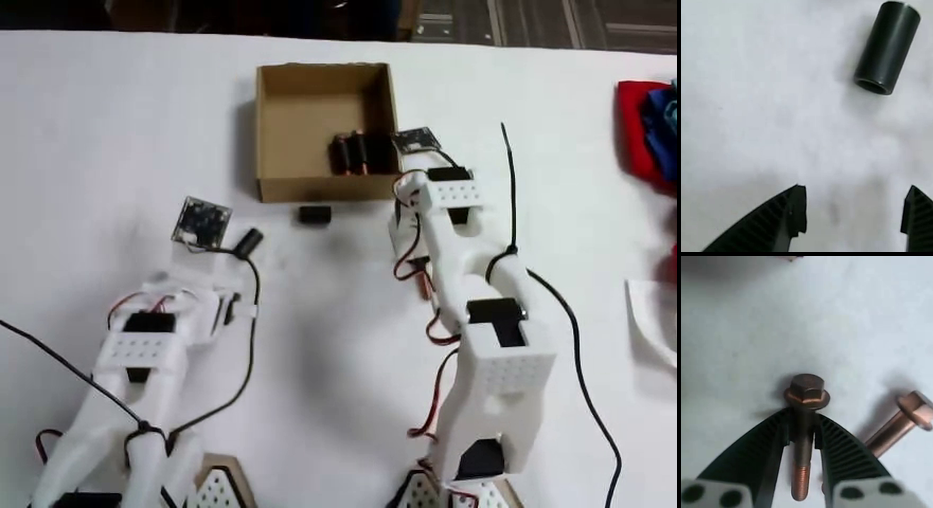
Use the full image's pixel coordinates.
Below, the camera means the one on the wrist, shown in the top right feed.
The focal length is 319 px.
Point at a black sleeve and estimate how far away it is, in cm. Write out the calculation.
Location: (888, 48)
Edges: (868, 39), (906, 54)
Size in the image = √((906 - 868)² + (54 - 39)²) = 41 px
Actual size ≈ 1.7 cm
Depth = focal length · actual size / size in the image = 319 · 1.7 / 41 = 13.2 cm
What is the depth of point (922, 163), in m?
0.14
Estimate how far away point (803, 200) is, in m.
0.13
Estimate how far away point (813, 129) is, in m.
0.15
